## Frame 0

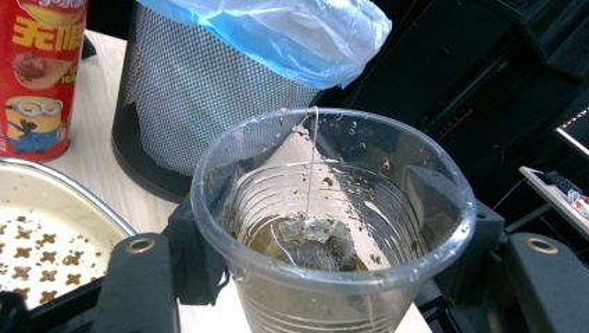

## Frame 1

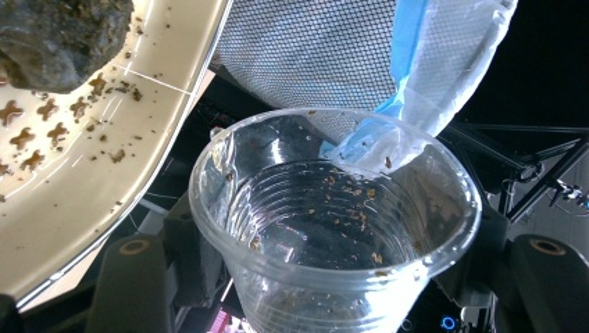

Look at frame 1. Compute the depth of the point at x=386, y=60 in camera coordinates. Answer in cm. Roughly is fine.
23
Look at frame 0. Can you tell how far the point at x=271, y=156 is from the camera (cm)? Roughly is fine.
13
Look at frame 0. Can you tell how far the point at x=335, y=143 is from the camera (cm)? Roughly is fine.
13
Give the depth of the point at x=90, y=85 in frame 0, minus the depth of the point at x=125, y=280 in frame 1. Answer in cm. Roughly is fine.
35
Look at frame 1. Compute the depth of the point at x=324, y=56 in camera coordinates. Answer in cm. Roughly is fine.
25
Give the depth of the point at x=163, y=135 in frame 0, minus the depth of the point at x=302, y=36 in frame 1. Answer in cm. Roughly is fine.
7
